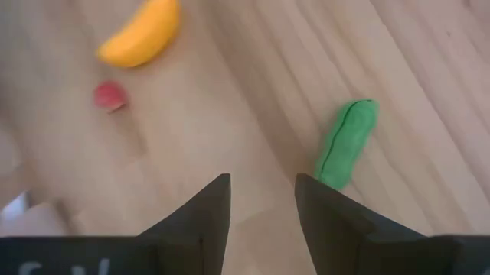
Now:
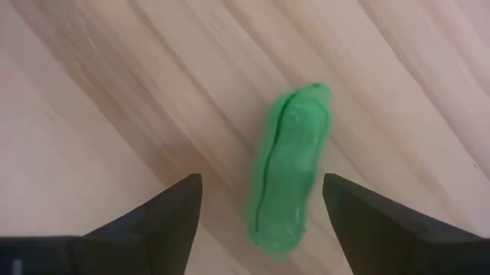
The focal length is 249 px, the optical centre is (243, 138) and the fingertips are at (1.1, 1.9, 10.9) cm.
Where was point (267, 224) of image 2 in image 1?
[329, 171]
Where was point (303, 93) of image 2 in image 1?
[362, 103]
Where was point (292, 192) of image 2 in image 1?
[347, 156]
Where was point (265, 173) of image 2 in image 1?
[332, 144]
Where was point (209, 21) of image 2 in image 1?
[314, 55]
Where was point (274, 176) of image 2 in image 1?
[337, 146]
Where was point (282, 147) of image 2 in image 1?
[345, 131]
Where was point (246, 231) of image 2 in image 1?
[314, 170]
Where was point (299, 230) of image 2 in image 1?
[347, 178]
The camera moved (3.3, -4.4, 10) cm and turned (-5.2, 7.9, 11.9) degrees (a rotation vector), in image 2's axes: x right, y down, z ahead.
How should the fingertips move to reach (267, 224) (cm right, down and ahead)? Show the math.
Match in image 1: (329, 171)
Lens distortion: small
Corrected for the turn = (329, 171) rotated by (5.2, -7.9, -11.9) degrees = (294, 133)
Shift in y = 133 - 224 = -91 px
Pixels from centre = 133 - 138 = -5 px
Depth = (focal length · move down - pixels from centre · move ahead) / shift = (249 · (-4.4) - (-5) · 10) / (-91) = (-1095.6 - (-50)) / (-91) = -1045.6 / (-91) = 11.5 cm
Right of the camera = (x - centre x) · depth / focal length = (267 - 243) · 11.5 / 249 = 1.1 cm
Down from the camera = (y - centre y) · depth / focal length = (224 - 138) · 11.5 / 249 = 4.0 cm
From the fingertips = (right, down, depth) - fingertips = (1.1, 4.0, 11.5) - (1.1, 1.9, 10.9) = (0.0, 2.1, 0.6) cm
Between the fingers? no
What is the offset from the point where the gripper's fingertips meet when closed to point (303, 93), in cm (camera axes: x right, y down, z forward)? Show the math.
Match in image 1: (362, 103)
Lens distortion: small
Corrected for the turn = (362, 103) rotated by (5.2, -7.9, -11.9) degrees = (313, 62)
Shift in y = 62 - 93 = -31 px
Pixels from centre = 62 - 138 = -76 px
Depth = (focal length · move down - pixels from centre · move ahead) / shift = (249 · (-4.4) - (-76) · 10) / (-31) = (-1095.6 - (-760)) / (-31) = -335.6 / (-31) = 10.8 cm
Right of the camera = (x - centre x) · depth / focal length = (303 - 243) · 10.8 / 249 = 2.6 cm
Down from the camera = (y - centre y) · depth / focal length = (93 - 138) · 10.8 / 249 = -2.0 cm
From the fingertips = (right, down, depth) - fingertips = (2.6, -2.0, 10.8) - (1.1, 1.9, 10.9) = (1.5, -3.9, -0.1) cm
Between the fingers? no
